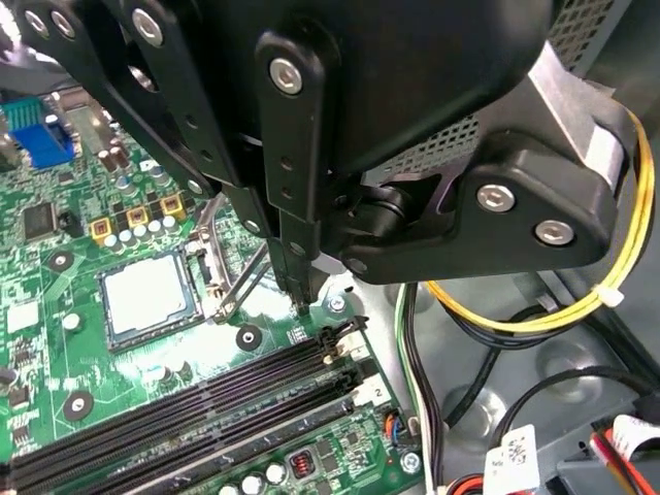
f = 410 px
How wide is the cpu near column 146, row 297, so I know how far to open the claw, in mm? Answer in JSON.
{"answer_mm": 39}
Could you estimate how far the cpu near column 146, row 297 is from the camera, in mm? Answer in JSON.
{"answer_mm": 190}
